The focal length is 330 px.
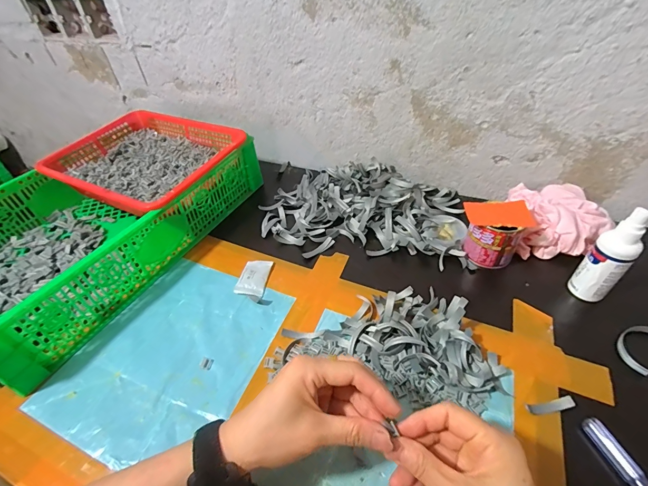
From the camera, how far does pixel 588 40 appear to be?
40.6cm

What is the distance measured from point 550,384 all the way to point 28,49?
49.71 inches

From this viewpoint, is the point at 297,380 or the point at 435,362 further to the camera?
the point at 435,362

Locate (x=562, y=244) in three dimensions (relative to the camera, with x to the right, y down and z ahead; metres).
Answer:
(0.327, 0.002, 0.464)

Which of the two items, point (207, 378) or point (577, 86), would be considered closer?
point (207, 378)

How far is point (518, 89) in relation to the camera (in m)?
0.47

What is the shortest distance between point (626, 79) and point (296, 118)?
48.2cm

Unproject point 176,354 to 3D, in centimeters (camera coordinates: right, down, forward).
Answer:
(-17.7, 13.3, 39.7)

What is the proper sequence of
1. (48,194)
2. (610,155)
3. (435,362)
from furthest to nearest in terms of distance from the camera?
(48,194) > (610,155) > (435,362)

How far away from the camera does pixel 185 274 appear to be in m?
0.49

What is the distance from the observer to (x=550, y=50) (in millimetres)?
426

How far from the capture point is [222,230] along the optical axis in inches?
22.48

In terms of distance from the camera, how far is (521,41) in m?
0.43

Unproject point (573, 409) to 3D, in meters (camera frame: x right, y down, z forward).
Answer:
(0.243, 0.162, 0.331)

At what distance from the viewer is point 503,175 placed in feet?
1.81

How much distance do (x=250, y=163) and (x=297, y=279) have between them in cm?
26.3

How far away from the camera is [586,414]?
1.068ft

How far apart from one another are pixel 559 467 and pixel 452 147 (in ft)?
1.44

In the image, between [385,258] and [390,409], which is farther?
[385,258]

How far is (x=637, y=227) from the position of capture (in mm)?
354

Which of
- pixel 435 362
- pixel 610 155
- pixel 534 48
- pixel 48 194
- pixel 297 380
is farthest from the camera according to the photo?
pixel 48 194

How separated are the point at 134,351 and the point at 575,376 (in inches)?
19.59

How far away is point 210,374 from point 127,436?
9.2 cm
